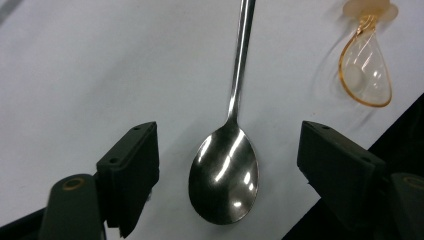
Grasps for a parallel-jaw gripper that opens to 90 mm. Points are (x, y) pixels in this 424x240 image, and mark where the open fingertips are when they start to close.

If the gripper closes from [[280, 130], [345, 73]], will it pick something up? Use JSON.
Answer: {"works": false, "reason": "slips"}

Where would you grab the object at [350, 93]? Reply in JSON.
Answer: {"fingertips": [[312, 125], [408, 63]]}

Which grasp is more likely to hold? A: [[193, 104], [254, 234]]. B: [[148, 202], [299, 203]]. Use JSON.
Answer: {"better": "B", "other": "slips"}

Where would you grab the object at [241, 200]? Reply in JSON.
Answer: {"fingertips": [[171, 166], [275, 174]]}

